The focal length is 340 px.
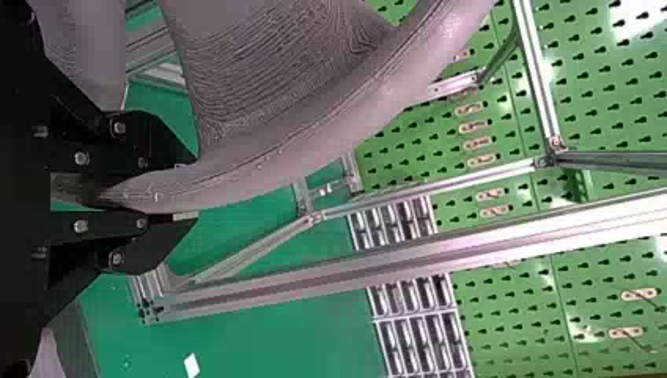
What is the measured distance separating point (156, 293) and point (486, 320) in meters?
1.001

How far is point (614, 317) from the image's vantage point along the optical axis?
3.028 feet

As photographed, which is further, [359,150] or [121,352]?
[359,150]

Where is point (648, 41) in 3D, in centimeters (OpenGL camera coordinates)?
(77.7, 37.3, -83.4)

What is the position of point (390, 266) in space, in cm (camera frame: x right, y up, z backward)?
(3.5, -4.7, -21.3)

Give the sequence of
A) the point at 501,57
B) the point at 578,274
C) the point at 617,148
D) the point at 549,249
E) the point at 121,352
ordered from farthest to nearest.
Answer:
the point at 578,274
the point at 617,148
the point at 501,57
the point at 121,352
the point at 549,249

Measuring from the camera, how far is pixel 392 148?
1.020 m

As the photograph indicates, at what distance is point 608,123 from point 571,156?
0.586 metres

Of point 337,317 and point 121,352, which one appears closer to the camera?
point 121,352

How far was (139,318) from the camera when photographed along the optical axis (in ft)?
0.868

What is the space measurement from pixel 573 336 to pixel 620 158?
0.844 m

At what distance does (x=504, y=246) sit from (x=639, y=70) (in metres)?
0.993

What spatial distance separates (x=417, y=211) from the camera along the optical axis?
86.3cm

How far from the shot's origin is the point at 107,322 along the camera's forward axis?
240mm

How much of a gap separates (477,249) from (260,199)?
36.2 cm

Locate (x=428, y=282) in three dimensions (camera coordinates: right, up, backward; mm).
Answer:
(243, -235, -881)

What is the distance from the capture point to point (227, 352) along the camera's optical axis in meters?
0.352

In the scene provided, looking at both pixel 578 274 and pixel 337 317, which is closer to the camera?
pixel 337 317

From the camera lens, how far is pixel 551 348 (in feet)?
3.195

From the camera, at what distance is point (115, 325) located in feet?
0.805

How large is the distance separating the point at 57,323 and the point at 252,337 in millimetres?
209

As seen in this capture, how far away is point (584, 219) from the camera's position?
18.1cm

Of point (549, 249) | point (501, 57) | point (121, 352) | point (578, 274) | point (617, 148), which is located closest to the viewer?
point (549, 249)
